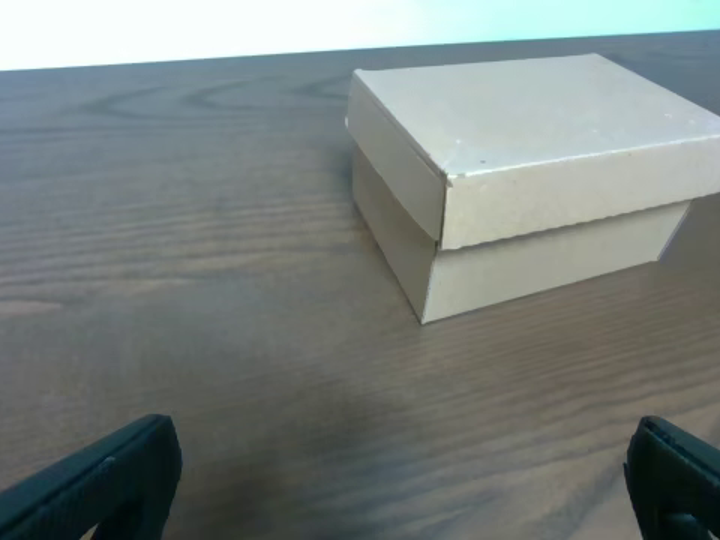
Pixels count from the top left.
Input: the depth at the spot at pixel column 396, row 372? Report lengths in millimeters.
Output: 266 mm.
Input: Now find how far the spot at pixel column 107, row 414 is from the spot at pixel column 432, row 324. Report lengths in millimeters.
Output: 176 mm.
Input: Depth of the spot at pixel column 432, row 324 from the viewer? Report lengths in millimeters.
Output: 291 mm.
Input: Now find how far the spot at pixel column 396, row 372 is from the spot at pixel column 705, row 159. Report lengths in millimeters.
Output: 214 mm.
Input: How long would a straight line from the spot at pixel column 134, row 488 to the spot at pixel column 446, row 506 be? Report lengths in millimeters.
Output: 166 mm.
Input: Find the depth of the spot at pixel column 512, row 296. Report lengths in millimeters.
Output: 303 mm.
